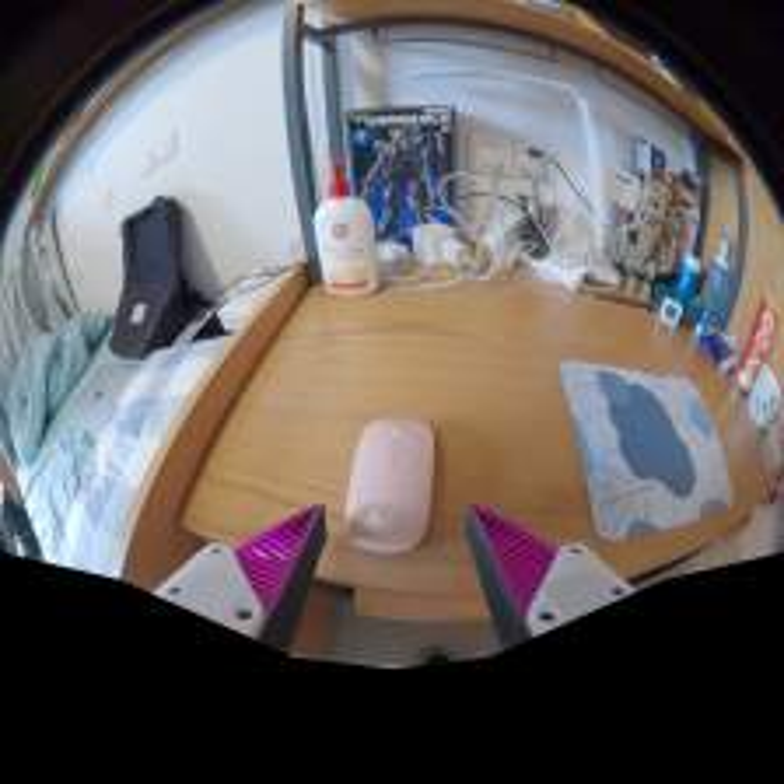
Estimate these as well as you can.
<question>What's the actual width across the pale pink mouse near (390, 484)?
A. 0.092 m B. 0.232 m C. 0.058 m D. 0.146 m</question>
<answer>C.</answer>
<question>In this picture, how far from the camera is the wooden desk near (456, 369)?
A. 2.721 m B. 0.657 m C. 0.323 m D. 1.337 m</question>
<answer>C.</answer>
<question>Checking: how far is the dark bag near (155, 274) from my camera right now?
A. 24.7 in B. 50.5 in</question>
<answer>A.</answer>
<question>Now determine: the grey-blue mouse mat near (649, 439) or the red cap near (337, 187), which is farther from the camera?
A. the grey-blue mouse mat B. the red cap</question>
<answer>B.</answer>
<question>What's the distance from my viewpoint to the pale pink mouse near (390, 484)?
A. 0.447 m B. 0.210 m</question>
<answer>B.</answer>
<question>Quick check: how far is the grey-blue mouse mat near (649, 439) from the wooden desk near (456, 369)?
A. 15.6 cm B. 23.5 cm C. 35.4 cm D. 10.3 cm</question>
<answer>B.</answer>
